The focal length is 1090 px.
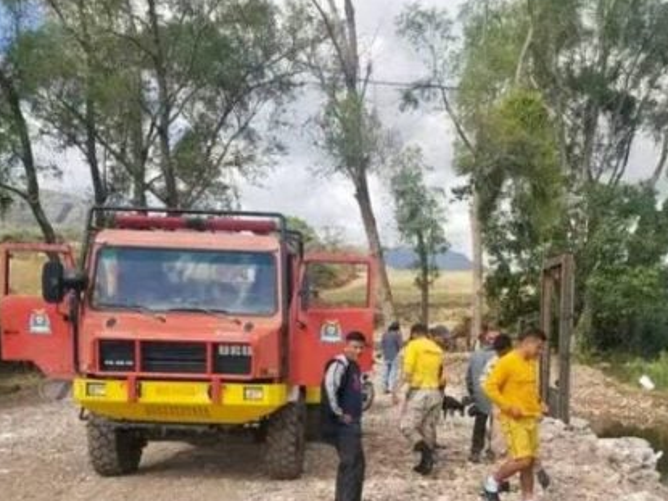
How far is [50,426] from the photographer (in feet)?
53.1

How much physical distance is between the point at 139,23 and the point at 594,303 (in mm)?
17537

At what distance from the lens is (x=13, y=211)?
29.1 metres

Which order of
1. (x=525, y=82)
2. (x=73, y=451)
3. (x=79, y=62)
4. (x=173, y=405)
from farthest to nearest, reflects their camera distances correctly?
(x=525, y=82)
(x=79, y=62)
(x=73, y=451)
(x=173, y=405)

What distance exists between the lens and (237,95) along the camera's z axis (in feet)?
98.6

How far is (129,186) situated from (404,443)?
18.2 meters

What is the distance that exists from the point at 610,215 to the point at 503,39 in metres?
7.03

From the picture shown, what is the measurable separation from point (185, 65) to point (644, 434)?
47.9ft

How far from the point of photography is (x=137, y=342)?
1021 cm

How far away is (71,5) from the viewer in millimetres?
27359

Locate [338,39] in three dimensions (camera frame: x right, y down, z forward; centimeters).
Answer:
(15, -619, 3239)

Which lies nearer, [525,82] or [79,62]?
[79,62]

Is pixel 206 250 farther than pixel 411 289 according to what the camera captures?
No

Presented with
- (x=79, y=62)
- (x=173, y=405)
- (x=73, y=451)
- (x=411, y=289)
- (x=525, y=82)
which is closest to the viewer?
(x=173, y=405)

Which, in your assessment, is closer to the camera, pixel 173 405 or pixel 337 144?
pixel 173 405

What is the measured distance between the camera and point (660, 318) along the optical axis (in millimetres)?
35983

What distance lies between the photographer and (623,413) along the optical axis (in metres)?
28.4

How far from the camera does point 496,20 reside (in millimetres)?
35756

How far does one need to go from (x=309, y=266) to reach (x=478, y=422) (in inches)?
105

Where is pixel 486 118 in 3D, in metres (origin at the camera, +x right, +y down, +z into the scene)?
(4.68, -4.04, 33.37)

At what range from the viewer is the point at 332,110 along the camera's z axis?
31505 mm

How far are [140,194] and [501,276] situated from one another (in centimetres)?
1480

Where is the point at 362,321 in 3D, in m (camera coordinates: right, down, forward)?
(0.29, 0.71, 10.96)
